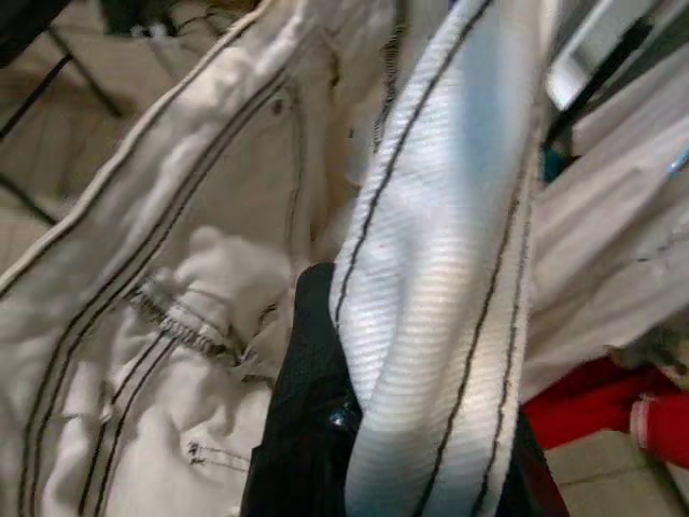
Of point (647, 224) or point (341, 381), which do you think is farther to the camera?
point (647, 224)

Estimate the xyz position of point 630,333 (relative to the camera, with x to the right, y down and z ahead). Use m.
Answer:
(0.298, 0.085, 0.447)

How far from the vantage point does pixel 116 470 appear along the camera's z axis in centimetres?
14.2

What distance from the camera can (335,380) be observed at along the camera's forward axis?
0.204ft

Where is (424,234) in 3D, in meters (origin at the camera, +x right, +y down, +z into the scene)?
(0.011, -0.002, 0.058)

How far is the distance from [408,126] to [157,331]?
0.13m

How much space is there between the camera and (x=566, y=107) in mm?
661

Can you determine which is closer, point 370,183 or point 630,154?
point 370,183

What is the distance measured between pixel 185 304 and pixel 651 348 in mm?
451

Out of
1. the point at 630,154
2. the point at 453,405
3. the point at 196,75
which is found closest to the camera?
the point at 453,405

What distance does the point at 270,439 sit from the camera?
0.06 metres

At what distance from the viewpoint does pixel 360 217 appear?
62 mm

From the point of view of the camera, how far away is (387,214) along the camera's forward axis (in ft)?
0.20

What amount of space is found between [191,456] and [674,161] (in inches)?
18.18

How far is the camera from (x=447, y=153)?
0.06 metres

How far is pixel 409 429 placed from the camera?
2.25 inches

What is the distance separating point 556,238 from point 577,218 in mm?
35

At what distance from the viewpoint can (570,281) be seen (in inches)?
19.83

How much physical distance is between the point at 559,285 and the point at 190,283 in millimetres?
473

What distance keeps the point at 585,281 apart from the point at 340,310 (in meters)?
0.53

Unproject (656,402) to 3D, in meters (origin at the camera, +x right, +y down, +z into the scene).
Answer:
(0.302, 0.145, 0.415)

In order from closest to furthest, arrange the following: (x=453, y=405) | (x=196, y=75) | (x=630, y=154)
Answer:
1. (x=453, y=405)
2. (x=196, y=75)
3. (x=630, y=154)
